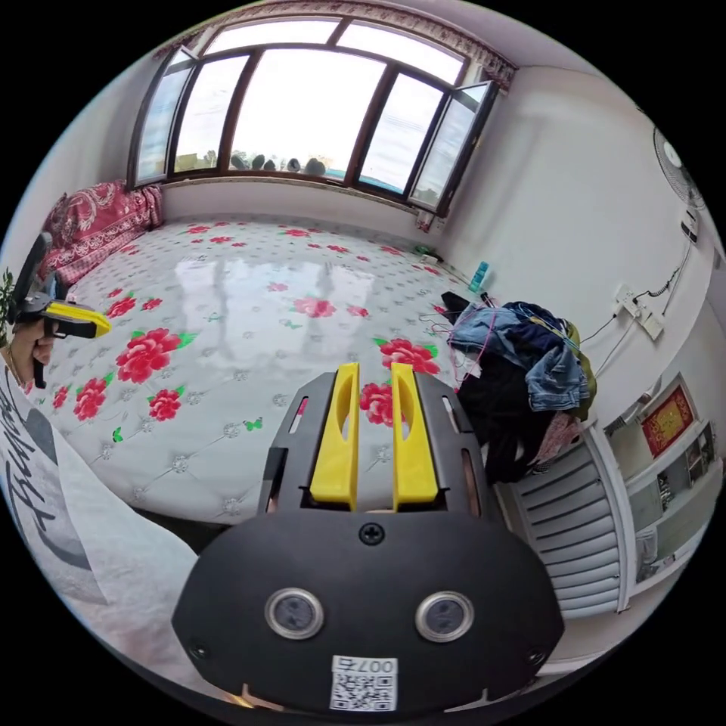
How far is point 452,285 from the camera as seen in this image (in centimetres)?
113.4

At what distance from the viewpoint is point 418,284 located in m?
0.947

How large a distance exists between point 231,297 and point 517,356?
0.811 m

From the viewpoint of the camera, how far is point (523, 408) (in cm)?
43.0

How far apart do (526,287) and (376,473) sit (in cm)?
120.5

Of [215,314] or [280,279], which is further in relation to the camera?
[280,279]

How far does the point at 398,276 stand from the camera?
3.108 ft

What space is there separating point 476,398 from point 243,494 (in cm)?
51.8

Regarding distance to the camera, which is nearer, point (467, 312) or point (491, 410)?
point (491, 410)

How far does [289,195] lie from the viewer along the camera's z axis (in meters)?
1.134

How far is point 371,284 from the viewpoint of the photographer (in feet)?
2.585

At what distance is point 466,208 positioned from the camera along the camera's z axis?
119.6cm

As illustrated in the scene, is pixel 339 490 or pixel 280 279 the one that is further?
pixel 280 279

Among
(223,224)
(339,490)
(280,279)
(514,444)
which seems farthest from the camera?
(223,224)

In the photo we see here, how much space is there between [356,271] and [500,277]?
0.895 metres

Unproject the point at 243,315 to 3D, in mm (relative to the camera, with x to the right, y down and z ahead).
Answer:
(-302, -138, 467)

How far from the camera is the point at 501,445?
0.431 meters

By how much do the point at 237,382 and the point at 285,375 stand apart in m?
0.093

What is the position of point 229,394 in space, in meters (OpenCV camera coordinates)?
(-0.236, 0.040, 0.324)

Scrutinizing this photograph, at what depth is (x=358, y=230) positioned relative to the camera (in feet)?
4.715

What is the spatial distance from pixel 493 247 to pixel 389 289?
0.896 metres

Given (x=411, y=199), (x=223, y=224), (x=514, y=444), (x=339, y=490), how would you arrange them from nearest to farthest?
(x=339, y=490) < (x=514, y=444) < (x=223, y=224) < (x=411, y=199)

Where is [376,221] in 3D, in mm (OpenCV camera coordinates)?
(96, -1170, 1421)
